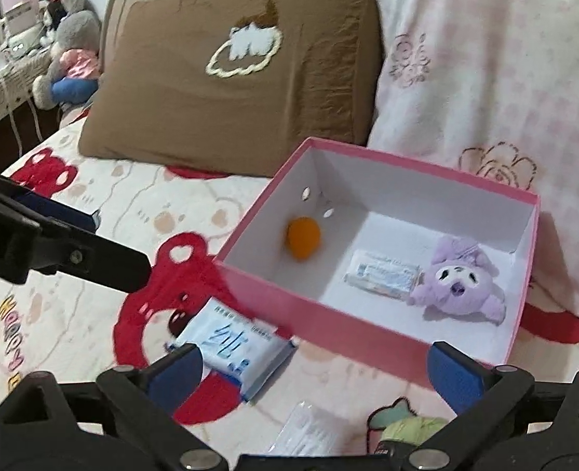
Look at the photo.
The point at x=271, y=33 sits 20 in from the camera.
The range from the camera to the point at x=124, y=29 is 30 in.
Comparing how far the point at x=398, y=44 and the point at x=425, y=452 are from the camera, the farther is the point at x=398, y=44.
distance from the point at x=271, y=33 to the point at x=425, y=452 is roughly 22 in
In this image, the point at x=176, y=91 is behind the point at x=124, y=329 by roughly 6 in.
The distance between the camera and the point at x=307, y=408 comes out to 13 in.
